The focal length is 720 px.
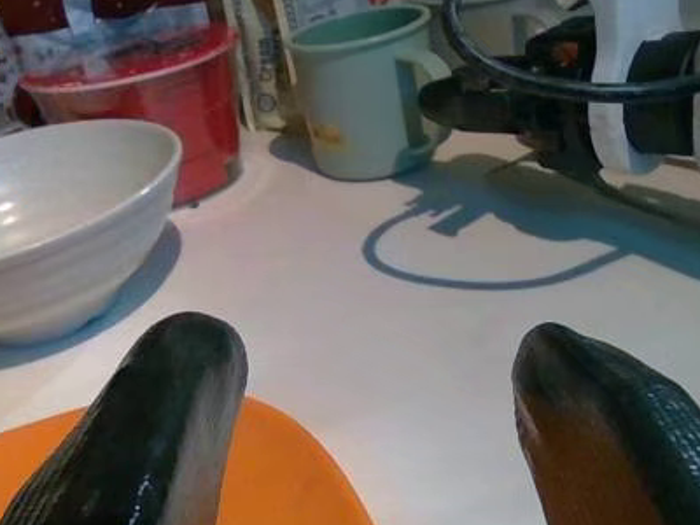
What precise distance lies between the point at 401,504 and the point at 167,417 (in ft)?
0.499

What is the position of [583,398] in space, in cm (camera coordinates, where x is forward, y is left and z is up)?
(8.0, -2.6, -1.5)

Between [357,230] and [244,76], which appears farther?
[244,76]

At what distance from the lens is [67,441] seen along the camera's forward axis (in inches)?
2.76

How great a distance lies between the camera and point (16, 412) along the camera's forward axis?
26.7 cm

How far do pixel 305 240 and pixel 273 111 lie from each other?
0.164m

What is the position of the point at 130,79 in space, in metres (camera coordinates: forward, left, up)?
(0.369, 0.114, 0.094)

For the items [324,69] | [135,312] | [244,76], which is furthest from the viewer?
[244,76]

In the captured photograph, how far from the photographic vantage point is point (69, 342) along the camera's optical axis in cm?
30.3

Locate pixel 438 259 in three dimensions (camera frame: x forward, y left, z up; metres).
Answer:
(0.329, -0.040, 0.001)

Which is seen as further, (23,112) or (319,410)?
(23,112)

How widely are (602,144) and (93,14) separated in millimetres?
324

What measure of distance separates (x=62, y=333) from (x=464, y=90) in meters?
0.209

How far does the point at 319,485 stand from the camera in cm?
19.8

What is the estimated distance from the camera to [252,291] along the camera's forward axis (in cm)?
32.5

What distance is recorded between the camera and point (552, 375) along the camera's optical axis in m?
0.089

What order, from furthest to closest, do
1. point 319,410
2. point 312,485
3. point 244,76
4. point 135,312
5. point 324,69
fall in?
point 244,76 > point 324,69 > point 135,312 > point 319,410 > point 312,485

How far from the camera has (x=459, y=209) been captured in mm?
370

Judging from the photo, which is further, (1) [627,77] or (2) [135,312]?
(2) [135,312]

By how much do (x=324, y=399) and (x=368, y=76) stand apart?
197 mm

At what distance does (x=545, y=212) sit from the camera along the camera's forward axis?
0.352 m

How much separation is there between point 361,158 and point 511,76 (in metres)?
0.178

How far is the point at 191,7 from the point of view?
0.466 metres
